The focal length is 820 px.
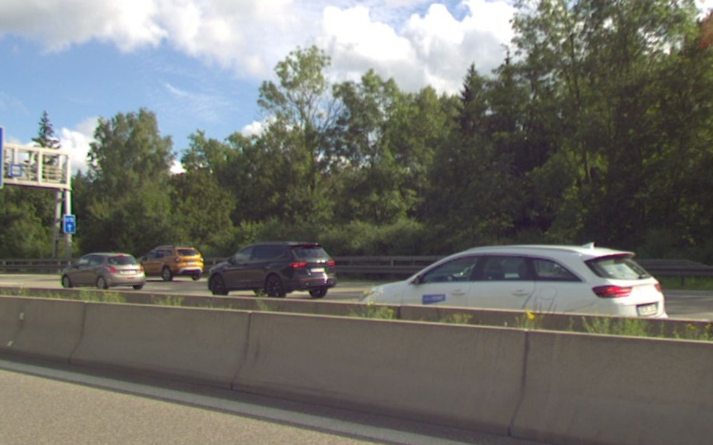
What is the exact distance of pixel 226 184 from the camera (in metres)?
77.6

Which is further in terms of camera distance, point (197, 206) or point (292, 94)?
point (197, 206)

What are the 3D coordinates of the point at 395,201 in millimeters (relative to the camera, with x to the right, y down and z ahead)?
(2323, -1201, 47987)

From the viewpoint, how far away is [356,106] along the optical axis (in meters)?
48.8

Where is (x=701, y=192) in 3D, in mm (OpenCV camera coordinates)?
(15198, -1262, 35624)

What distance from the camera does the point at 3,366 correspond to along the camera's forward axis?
11.1 m

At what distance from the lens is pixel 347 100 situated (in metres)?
49.0

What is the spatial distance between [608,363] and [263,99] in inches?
2042

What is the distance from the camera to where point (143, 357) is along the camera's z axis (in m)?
10.1

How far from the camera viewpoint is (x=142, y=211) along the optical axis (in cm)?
5985

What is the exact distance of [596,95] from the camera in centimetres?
4525

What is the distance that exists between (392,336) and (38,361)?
638 cm

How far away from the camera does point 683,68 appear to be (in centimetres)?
3680

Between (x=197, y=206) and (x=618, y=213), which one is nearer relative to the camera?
(x=618, y=213)

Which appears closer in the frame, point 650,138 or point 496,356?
point 496,356

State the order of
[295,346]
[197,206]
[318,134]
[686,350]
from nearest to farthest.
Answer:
[686,350] < [295,346] < [318,134] < [197,206]

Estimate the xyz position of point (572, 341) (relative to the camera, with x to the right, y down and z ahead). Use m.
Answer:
(1.66, 0.89, 6.25)

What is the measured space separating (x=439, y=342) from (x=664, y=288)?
10.9 ft

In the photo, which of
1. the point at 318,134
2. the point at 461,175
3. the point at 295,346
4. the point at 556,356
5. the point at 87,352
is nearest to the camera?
the point at 556,356

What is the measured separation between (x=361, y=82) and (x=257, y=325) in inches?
1635

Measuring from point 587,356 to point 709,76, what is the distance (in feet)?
117

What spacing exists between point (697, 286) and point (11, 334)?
9.73 metres

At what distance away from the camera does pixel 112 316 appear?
1082 cm
